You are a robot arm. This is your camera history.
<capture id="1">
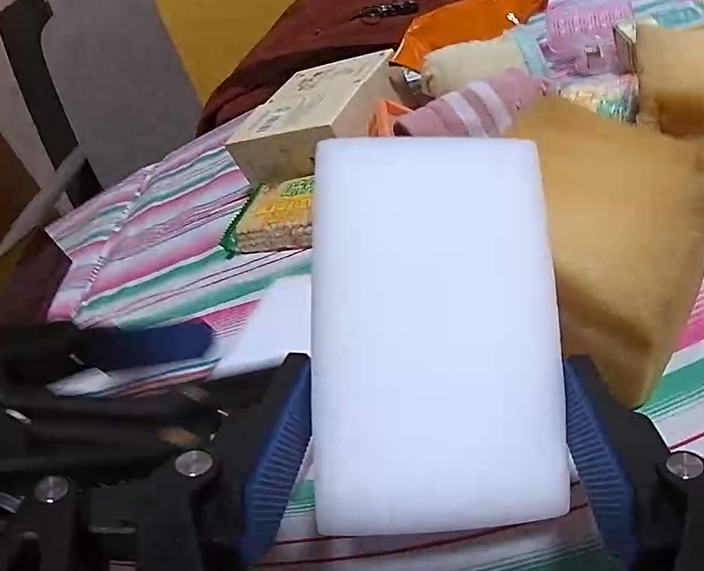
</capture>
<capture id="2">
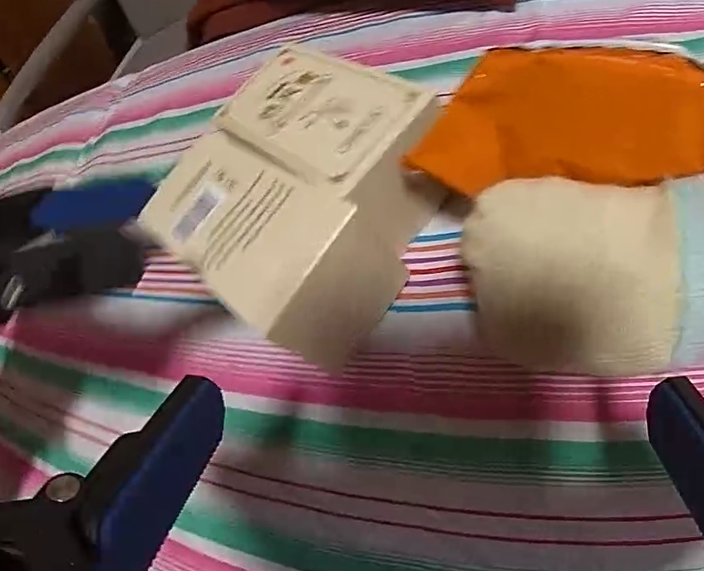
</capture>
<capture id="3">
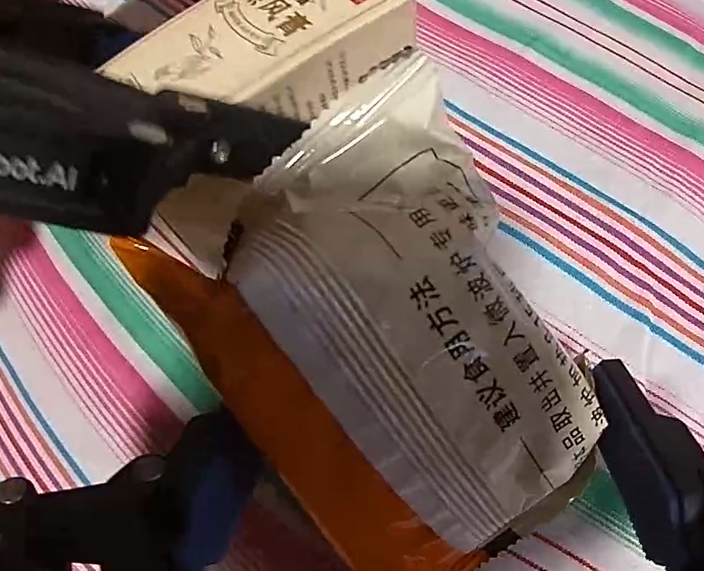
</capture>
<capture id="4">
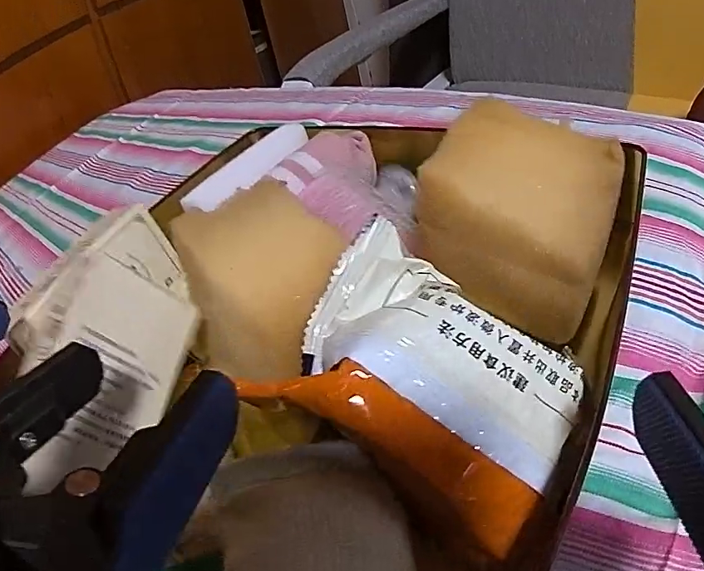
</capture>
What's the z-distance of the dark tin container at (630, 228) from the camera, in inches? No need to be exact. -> 7 inches.
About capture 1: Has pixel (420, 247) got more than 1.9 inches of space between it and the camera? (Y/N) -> Y
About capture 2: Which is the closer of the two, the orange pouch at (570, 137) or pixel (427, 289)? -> The orange pouch at (570, 137).
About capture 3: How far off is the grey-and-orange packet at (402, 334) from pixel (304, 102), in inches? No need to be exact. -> Roughly 3 inches.
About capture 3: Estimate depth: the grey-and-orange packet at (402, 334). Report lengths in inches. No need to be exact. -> Its depth is about 4 inches.
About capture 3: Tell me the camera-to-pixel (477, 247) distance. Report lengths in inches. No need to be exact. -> Its depth is about 4 inches.
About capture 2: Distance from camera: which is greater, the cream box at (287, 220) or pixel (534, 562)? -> The cream box at (287, 220) sits farther back.
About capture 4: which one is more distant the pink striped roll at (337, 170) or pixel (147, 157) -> The farther one is pixel (147, 157).
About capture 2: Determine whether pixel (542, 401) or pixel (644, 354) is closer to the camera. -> Pixel (644, 354) is closest.
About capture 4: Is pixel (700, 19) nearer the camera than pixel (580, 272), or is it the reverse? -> It's pixel (580, 272).
